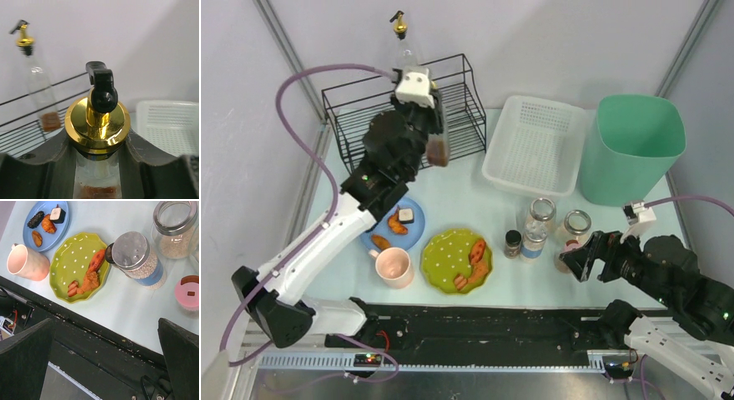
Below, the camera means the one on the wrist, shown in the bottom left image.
Ignoring sideways offset, the cup near (27, 263) is ahead of the fingertips along the approach axis by 298 mm.
Horizontally, the cup near (27, 263) is offset from the gripper to the left.
